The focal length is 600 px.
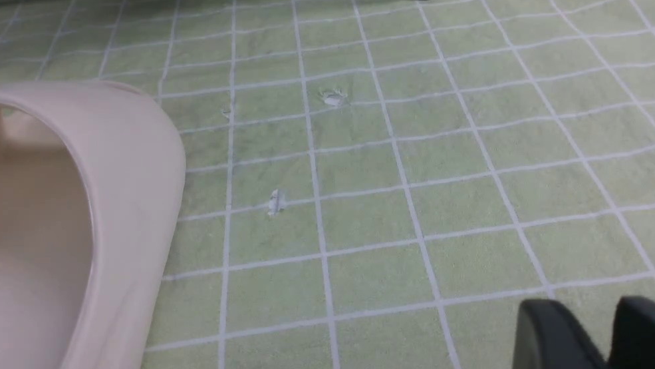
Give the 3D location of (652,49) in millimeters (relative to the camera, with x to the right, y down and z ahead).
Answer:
(209, -87, 390)

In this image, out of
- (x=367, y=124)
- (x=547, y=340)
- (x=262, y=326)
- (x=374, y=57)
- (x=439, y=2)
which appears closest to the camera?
(x=547, y=340)

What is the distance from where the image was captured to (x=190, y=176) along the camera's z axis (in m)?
0.350

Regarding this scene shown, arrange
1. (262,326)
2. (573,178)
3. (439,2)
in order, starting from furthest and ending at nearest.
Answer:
1. (439,2)
2. (573,178)
3. (262,326)

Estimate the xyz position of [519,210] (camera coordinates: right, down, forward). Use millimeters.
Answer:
(96, 13, 301)

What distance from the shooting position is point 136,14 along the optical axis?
51.1 centimetres

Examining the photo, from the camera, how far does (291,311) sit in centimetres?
27.1

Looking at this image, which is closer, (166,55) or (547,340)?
(547,340)

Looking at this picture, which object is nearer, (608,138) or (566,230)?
(566,230)

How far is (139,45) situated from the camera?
0.470m

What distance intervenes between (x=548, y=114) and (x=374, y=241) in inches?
5.46

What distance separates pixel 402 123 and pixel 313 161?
0.061m

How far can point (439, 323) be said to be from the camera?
258 mm

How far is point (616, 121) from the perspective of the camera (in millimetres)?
343

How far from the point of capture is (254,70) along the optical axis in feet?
1.396

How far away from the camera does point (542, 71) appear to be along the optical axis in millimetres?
387

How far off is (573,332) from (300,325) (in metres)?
0.177

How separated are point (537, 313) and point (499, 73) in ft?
1.005

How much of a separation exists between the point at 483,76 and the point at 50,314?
285 mm

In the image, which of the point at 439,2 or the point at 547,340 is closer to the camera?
the point at 547,340

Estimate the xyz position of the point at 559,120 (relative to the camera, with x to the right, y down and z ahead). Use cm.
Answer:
(13.4, -3.7, 34.9)

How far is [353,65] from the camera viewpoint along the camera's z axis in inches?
16.45

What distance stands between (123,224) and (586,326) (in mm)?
201
